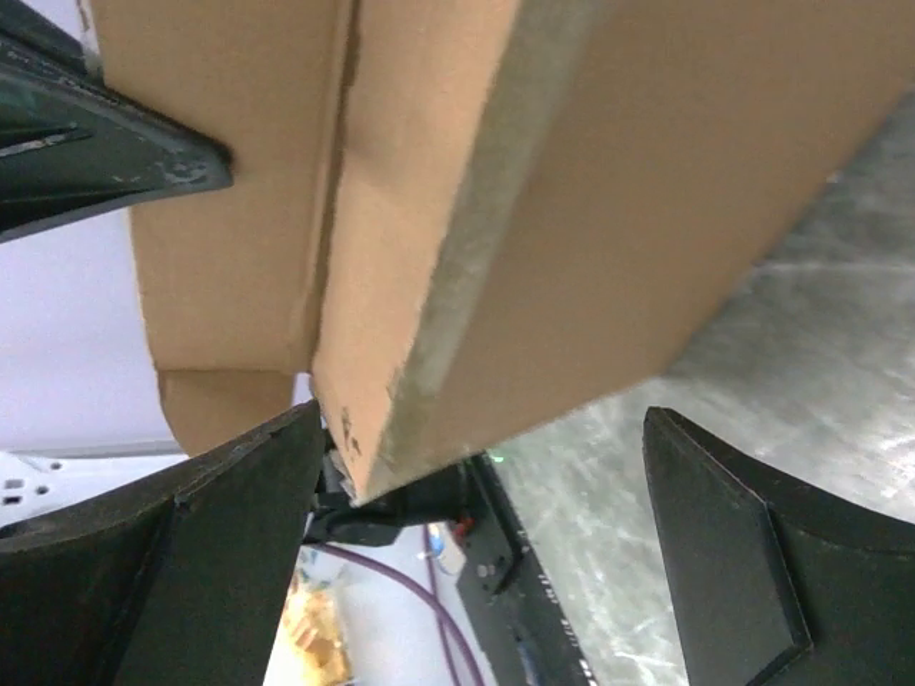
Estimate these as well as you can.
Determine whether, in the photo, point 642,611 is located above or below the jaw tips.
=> below
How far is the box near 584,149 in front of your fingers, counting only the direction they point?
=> ~0.046 m
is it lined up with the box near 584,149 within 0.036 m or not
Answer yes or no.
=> no
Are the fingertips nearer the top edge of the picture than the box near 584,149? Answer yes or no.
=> no
